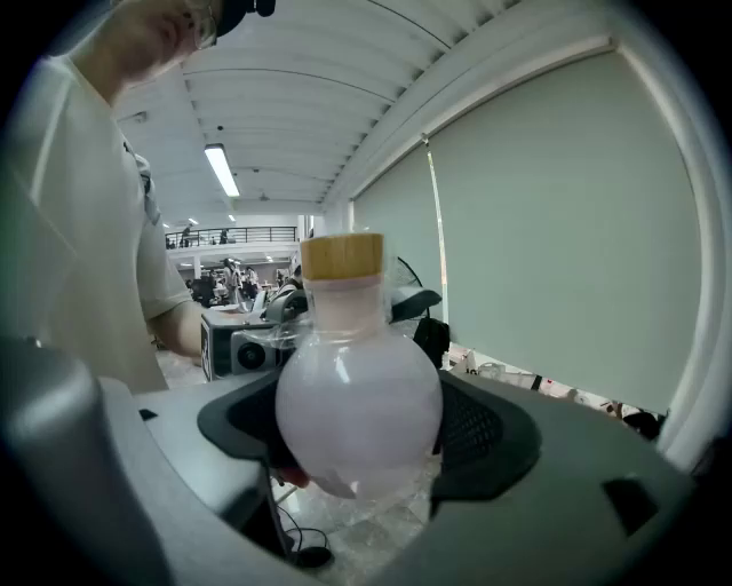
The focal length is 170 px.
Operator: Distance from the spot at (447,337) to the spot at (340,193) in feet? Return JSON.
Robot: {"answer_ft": 11}
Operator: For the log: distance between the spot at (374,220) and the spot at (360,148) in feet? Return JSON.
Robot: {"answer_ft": 4}
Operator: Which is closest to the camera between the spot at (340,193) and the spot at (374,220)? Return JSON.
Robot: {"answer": "spot at (374,220)"}
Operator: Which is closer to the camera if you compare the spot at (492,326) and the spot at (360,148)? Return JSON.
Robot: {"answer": "spot at (492,326)"}
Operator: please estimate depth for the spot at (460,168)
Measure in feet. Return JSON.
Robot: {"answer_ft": 4}
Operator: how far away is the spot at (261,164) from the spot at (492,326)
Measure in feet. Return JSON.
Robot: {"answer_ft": 12}
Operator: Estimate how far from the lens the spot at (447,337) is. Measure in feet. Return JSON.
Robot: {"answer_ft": 5}
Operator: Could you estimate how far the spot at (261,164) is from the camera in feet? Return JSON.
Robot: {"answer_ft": 7}
